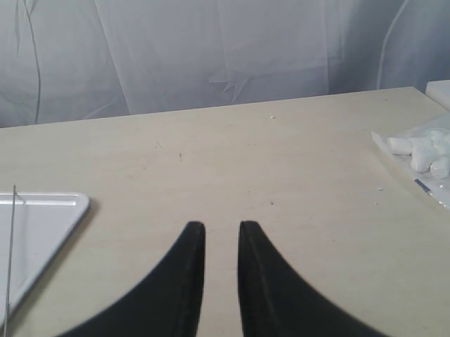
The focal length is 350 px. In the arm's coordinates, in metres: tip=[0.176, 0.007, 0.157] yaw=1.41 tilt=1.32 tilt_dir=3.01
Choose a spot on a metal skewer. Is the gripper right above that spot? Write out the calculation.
Metal skewer: at (11, 232)
Going straight down, the gripper lands: below the image
Error right in the image ~ -0.277 m
Error up in the image ~ 0.213 m
Image right, in the arm's axes = (cos(yaw), sin(yaw)) = (cos(1.41), sin(1.41)) = (0.160, 0.987)
Image up, in the arm's axes = (-sin(yaw), cos(yaw)) = (-0.987, 0.160)
Move = error right * image right + error up * image up = -0.277 * (0.160, 0.987) + 0.213 * (-0.987, 0.160) = (-0.255, -0.239) m
Goal = tip + move = (0.176, 0.007) + (-0.255, -0.239) = (-0.079, -0.232) m
Distance to move = sqrt((-0.255)**2 + (-0.239)**2) = 0.349 m
Lined up (within 0.02 m)? 0.349 >= 0.02, so no
